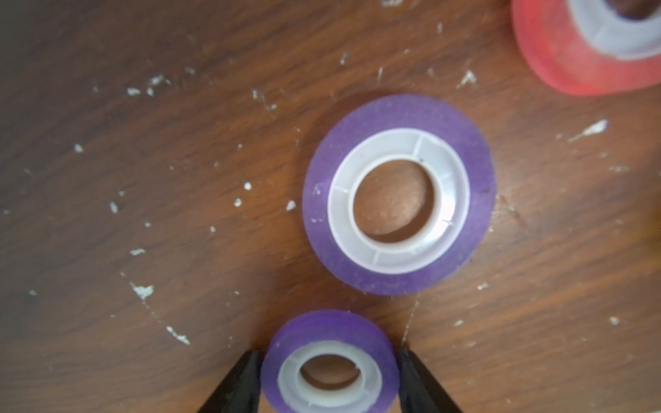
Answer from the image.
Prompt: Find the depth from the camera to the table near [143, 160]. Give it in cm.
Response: ~7.1 centimeters

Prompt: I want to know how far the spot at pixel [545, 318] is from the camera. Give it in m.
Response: ~0.088 meters

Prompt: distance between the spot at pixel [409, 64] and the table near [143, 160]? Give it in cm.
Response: ~8.2 centimeters

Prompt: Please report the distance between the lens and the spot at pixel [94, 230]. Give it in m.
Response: ~0.077 meters

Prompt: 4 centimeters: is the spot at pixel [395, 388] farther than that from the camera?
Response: Yes

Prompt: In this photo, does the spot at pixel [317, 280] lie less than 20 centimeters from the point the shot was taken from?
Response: Yes

